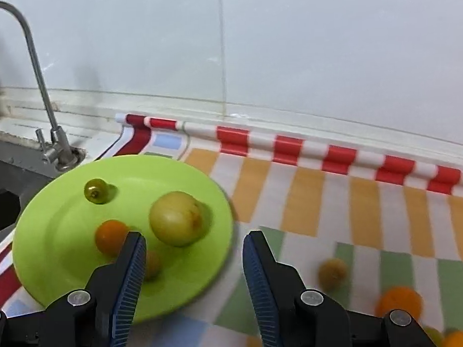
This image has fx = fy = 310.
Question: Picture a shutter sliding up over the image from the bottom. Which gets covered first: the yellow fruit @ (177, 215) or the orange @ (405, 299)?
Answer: The orange.

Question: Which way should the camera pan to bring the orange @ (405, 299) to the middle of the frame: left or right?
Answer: Right.

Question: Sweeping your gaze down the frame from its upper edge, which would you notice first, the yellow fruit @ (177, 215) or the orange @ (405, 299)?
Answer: The yellow fruit.

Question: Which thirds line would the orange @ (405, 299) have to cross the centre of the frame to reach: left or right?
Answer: Left.

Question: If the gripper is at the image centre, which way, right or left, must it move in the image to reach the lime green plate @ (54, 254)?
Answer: Left.

